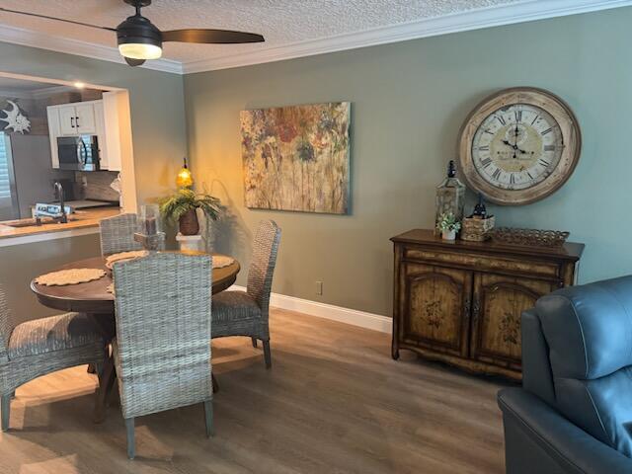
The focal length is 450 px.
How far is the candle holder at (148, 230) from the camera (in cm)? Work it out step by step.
Edges: (151, 204), (150, 251)
Physical size ≈ 29.1 cm
Size in pixels = √((151 − 150)² + (251 − 204)²) = 47 px
Depth = focal length × physical size / size in pixels = 450 × 29.1 / 47 = 278.6 cm
